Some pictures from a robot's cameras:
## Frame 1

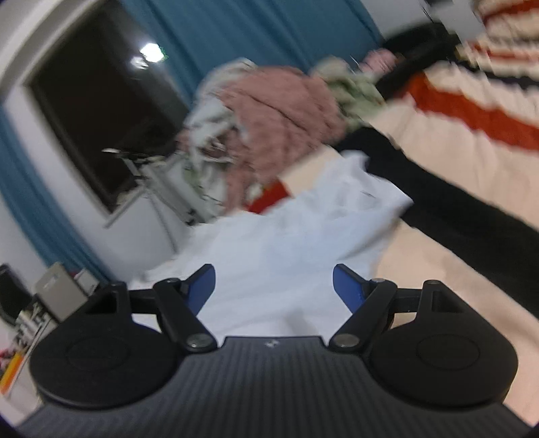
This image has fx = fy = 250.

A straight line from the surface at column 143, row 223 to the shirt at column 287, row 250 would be sixty inches long.
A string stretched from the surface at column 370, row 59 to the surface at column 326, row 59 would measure thirteen inches.
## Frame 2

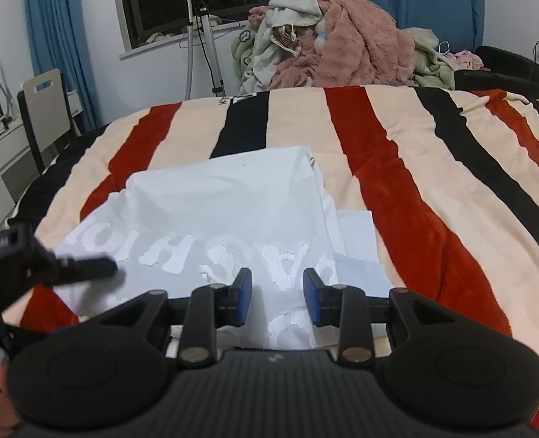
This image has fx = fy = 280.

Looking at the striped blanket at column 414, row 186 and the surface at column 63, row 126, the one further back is the surface at column 63, row 126.
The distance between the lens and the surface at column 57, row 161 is eighteen inches.
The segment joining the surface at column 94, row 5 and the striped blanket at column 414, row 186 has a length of eighty inches.
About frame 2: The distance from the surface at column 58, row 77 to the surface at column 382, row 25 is sixty-one inches.
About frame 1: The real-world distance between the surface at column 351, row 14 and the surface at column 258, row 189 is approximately fifty-six inches.
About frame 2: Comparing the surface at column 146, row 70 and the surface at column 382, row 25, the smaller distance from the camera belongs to the surface at column 382, row 25.
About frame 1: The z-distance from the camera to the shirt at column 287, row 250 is thirteen inches.
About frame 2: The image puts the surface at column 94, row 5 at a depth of forty-three inches.
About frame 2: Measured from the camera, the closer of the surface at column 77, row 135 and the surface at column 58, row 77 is the surface at column 58, row 77.
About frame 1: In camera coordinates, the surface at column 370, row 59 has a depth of forty-six inches.
